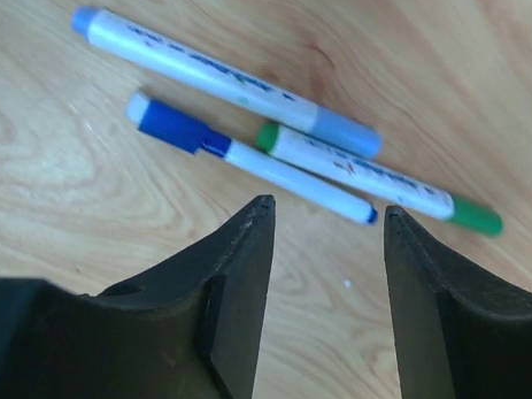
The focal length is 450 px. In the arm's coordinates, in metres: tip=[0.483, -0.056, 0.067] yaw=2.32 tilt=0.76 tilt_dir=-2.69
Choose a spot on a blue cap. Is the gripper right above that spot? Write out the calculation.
Blue cap: at (334, 129)
Spot straight below the gripper: (303, 187)
Gap right in the picture ≈ 0.012 m
Gap up in the picture ≈ 0.024 m
Picture right, in the arm's axes = (cos(yaw), sin(yaw)) = (cos(2.32), sin(2.32)) = (-0.681, 0.732)
Picture up, in the arm's axes = (-sin(yaw), cos(yaw)) = (-0.732, -0.681)
Move = gap right · picture right + gap up · picture up = 0.012 · (-0.681, 0.732) + 0.024 · (-0.732, -0.681) = (-0.026, -0.008) m
New position = tip + move = (0.483, -0.056) + (-0.026, -0.008) = (0.457, -0.064) m
Distance to move = √((-0.026)² + (-0.008)²) = 0.027 m
Lined up (within 0.02 m)? 0.027 ≥ 0.02, so no
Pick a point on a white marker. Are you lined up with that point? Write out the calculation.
White marker: at (155, 119)
Spot straight below the gripper: (303, 187)
Gap right in the picture ≈ -0.056 m
Gap up in the picture ≈ 0.029 m
Picture right, in the arm's axes = (cos(yaw), sin(yaw)) = (cos(2.32), sin(2.32)) = (-0.681, 0.732)
Picture up, in the arm's axes = (-sin(yaw), cos(yaw)) = (-0.732, -0.681)
Move = gap right · picture right + gap up · picture up = -0.056 · (-0.681, 0.732) + 0.029 · (-0.732, -0.681) = (0.017, -0.061) m
New position = tip + move = (0.483, -0.056) + (0.017, -0.061) = (0.500, -0.117) m
Distance to move = √(0.017² + (-0.061)²) = 0.063 m
Lined up (within 0.02 m)? 0.063 ≥ 0.02, so no
